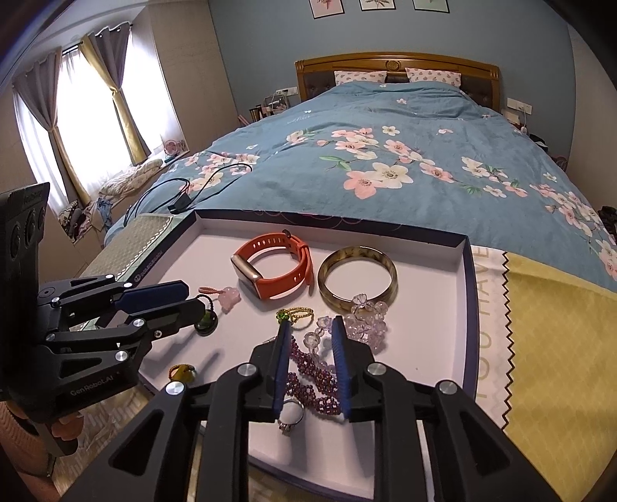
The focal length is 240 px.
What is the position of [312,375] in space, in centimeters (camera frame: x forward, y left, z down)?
(13.4, -0.2, 6.5)

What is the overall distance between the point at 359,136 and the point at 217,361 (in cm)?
64.2

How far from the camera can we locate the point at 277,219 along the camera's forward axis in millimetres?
225

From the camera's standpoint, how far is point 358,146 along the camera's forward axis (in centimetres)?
51.9

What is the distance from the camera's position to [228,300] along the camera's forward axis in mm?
188

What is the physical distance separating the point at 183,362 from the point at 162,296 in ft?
0.18

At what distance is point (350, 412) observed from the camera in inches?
2.45

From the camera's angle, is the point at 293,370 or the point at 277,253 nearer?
the point at 293,370

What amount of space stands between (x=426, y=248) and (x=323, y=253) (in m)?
0.09

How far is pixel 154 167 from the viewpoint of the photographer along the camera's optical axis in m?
1.71

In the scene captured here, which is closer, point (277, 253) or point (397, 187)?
point (277, 253)

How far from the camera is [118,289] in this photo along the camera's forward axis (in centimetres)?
13.5

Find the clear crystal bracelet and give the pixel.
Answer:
[366,319]

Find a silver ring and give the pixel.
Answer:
(291,415)

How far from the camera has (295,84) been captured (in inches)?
72.16

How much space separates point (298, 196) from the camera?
0.42 m

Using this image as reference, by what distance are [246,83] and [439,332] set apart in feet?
9.49

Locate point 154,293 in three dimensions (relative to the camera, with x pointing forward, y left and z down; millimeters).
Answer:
(146, 114, 19)

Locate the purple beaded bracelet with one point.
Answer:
[312, 377]

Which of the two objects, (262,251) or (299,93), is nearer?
(262,251)
